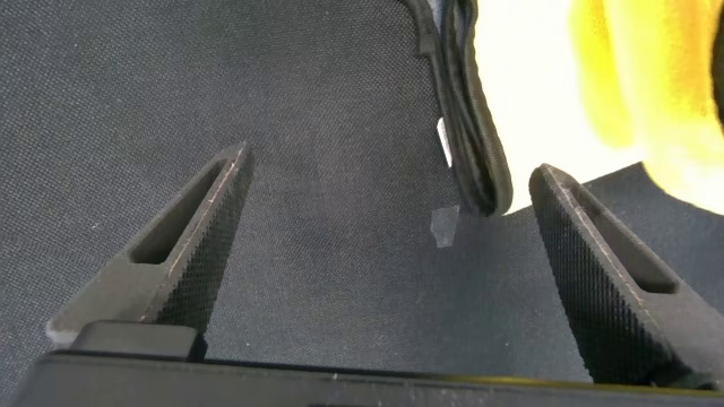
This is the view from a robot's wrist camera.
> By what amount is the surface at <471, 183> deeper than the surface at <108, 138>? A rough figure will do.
37 mm
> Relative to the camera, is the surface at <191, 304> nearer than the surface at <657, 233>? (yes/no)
Yes
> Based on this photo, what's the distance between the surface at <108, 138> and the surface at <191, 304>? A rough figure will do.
153 mm
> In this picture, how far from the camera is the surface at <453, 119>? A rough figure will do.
212 mm
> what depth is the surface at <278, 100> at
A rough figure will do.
199 mm
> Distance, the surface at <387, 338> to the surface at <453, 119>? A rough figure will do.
144 mm
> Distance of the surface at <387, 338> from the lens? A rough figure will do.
238 mm
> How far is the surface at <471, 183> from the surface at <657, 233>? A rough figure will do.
154 mm
